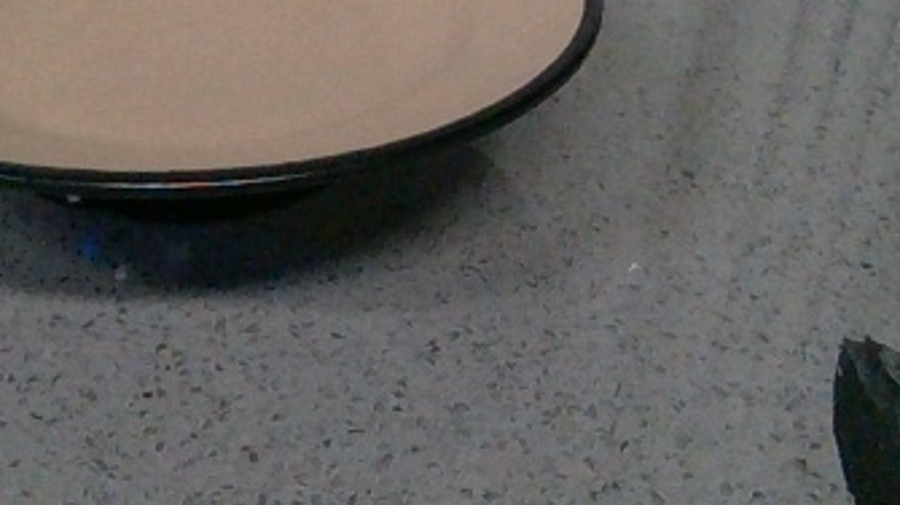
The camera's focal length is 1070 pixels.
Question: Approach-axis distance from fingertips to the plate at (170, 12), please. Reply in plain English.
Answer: The approach depth from the fingertips to the plate at (170, 12) is about 22.3 centimeters.

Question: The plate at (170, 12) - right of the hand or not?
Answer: No.

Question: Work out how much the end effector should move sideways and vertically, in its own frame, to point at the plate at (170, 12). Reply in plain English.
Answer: The sideways and vertical offset from the gripper's axis to the plate at (170, 12) is 4.5 centimeters left and 6.2 centimeters down.

